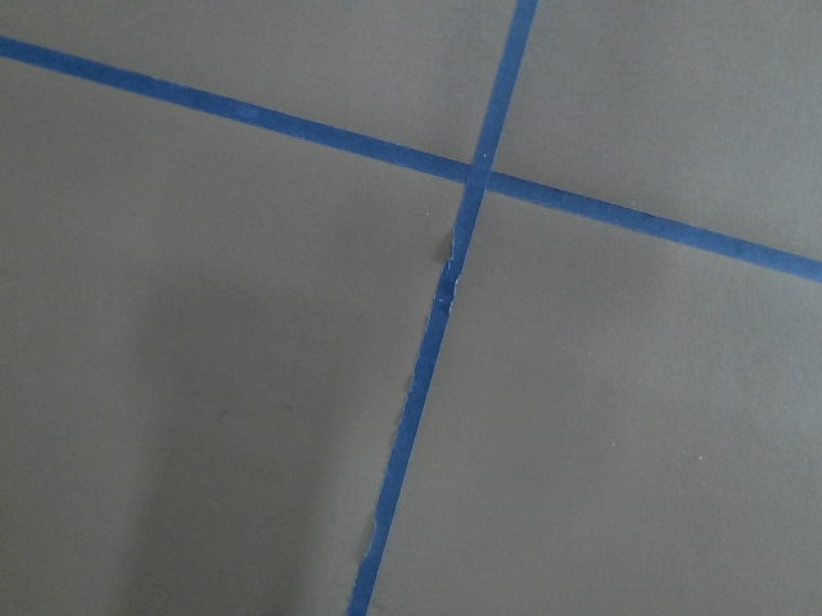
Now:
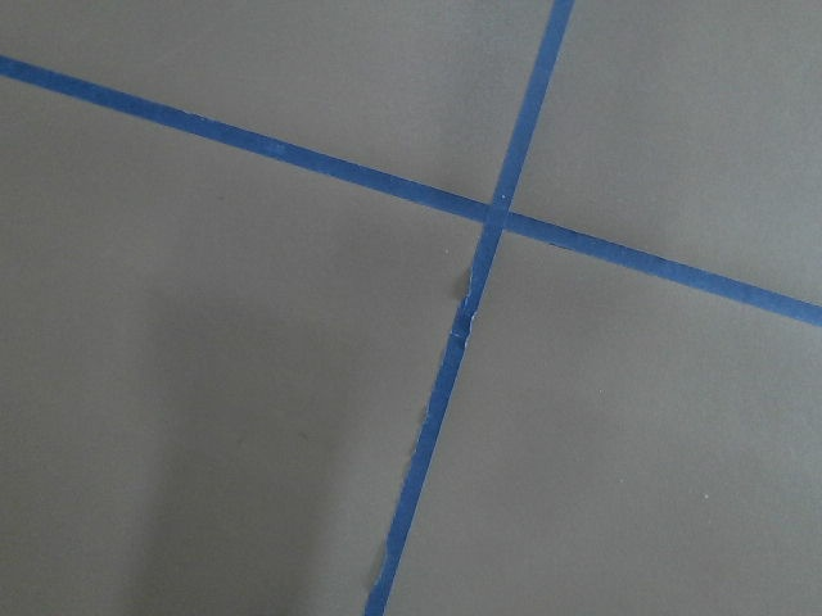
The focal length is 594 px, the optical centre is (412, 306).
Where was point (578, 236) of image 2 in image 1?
[563, 194]
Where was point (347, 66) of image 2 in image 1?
[319, 24]
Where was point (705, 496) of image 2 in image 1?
[699, 456]
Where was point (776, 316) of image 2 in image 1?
[768, 271]
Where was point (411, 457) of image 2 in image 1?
[398, 426]
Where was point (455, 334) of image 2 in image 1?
[439, 299]
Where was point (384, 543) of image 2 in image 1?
[373, 514]
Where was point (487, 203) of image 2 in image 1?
[468, 163]
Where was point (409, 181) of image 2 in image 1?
[386, 142]
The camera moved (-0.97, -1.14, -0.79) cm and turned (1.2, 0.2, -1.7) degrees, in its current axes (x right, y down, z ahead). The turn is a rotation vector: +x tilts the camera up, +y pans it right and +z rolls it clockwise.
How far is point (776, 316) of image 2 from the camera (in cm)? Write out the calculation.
Same point in image 1: (768, 271)
Lens distortion: small
With the camera's turn undone = (768, 271) rotated by (-1.2, -0.2, 1.7) degrees = (766, 294)
Disparity in y = 294 - 316 = -22 px
Pixels from centre = 294 - 306 = -12 px
Depth = (focal length * move down - pixels from centre * move ahead) / disparity = (594 * (-1.14) - (-12) * (-0.79)) / (-22) = (-677.16 - 9.48) / (-22) = -686.64 / (-22) = 31.2 cm
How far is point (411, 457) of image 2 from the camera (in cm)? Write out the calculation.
Same point in image 1: (398, 426)
Lens distortion: small
With the camera's turn undone = (398, 426) rotated by (-1.2, -0.2, 1.7) degrees = (392, 439)
Disparity in x = 392 - 411 = -19 px
Pixels from centre = 392 - 412 = -20 px
Depth = (focal length * move right - pixels from centre * move ahead) / disparity = (594 * (-0.97) - (-20) * (-0.79)) / (-19) = (-576.18 - 15.8) / (-19) = -591.98 / (-19) = 31.2 cm
